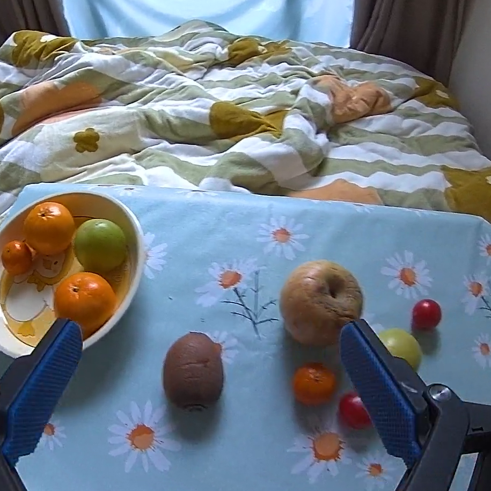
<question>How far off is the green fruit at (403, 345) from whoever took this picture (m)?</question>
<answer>0.214 m</answer>
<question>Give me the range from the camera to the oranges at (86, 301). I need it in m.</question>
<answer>0.256 m</answer>
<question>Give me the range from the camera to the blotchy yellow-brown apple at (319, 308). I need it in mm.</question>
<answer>229 mm</answer>
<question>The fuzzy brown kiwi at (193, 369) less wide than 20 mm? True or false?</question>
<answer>false</answer>
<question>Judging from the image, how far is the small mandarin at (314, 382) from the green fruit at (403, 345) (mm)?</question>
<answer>77 mm</answer>
